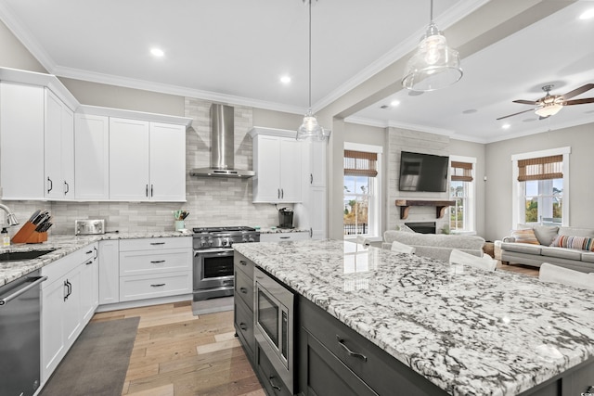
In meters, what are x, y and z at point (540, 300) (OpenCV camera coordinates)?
(0.97, 0.41, 1.13)

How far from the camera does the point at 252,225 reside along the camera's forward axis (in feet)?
15.5

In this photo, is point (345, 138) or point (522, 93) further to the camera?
point (345, 138)

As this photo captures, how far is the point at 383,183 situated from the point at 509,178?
362 cm

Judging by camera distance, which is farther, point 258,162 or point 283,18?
point 258,162

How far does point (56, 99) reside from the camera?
112 inches

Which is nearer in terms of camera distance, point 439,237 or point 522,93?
point 439,237

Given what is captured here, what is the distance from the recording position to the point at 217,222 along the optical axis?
448 centimetres

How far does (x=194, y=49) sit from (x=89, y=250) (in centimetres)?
244

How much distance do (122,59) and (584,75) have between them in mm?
6048

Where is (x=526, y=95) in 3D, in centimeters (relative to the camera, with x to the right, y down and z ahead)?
(373, -167, 463)

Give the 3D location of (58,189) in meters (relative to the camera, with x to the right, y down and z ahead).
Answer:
(-2.46, -0.09, 2.95)

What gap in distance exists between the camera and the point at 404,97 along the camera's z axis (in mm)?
4773

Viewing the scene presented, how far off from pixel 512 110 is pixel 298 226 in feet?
15.2

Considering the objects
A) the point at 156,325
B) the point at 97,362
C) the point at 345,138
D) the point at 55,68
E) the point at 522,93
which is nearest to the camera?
the point at 97,362

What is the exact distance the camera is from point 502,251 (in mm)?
6168

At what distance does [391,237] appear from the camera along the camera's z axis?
13.9 ft

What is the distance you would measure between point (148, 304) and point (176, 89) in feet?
9.84

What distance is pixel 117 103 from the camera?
3.89 meters

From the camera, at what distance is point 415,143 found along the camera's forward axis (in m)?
6.52

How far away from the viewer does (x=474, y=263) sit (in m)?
1.86

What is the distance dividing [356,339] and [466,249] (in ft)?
10.8

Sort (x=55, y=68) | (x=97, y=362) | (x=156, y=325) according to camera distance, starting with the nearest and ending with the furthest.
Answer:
1. (x=97, y=362)
2. (x=156, y=325)
3. (x=55, y=68)
